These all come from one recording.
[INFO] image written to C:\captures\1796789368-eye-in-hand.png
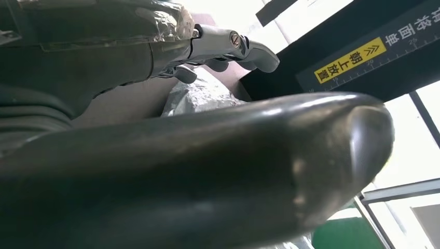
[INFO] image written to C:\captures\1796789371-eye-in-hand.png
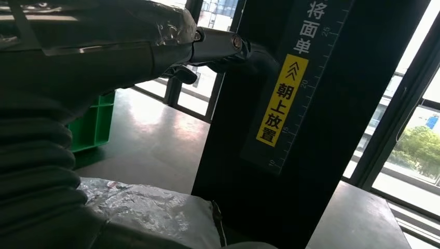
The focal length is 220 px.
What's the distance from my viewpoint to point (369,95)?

0.205 m

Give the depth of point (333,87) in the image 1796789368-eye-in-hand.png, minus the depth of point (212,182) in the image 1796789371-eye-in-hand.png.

0.072 m

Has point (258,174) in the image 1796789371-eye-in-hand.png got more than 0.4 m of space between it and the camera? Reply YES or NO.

NO

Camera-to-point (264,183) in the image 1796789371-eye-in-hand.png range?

0.254 m

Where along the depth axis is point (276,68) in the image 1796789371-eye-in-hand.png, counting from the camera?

0.231 m

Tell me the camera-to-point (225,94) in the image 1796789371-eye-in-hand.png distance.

0.254 m

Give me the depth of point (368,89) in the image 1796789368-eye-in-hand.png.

0.333 m

